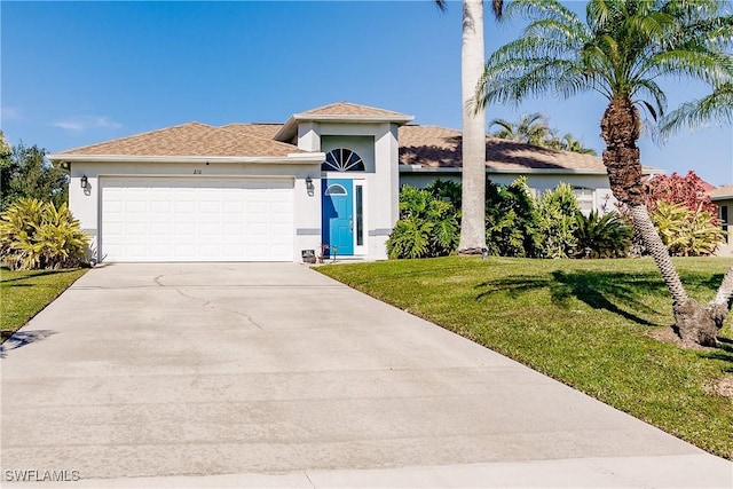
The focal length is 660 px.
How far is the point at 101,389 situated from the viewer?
5.85m

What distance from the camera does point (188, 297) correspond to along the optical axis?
1148cm

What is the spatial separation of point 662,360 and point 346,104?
50.0ft

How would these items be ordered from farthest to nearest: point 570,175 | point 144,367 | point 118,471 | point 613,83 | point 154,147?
point 570,175
point 154,147
point 613,83
point 144,367
point 118,471

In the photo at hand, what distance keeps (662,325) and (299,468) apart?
569 centimetres

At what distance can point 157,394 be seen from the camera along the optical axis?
227 inches

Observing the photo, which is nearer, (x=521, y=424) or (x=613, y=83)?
(x=521, y=424)

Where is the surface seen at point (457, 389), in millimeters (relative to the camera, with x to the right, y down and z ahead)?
(845, 1350, 6164)

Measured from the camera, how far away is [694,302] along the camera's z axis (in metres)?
7.37

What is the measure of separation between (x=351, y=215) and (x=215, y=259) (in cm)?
427

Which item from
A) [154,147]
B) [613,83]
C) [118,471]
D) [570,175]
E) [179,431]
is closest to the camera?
[118,471]

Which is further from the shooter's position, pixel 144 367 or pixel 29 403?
pixel 144 367

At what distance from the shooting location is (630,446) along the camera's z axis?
480 cm

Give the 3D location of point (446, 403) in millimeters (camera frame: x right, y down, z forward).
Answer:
(687, 1374, 5734)

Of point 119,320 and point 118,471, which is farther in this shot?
point 119,320

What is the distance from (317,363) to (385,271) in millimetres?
7921

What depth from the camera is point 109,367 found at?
6.63m

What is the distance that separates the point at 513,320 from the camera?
9.02 m

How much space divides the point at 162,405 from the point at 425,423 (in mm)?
2164

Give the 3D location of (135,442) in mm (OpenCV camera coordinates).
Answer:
(-1600, 1374, 4605)

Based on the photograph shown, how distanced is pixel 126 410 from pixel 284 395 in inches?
51.7

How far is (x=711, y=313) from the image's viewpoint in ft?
23.9

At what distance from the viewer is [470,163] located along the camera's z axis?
1728 centimetres
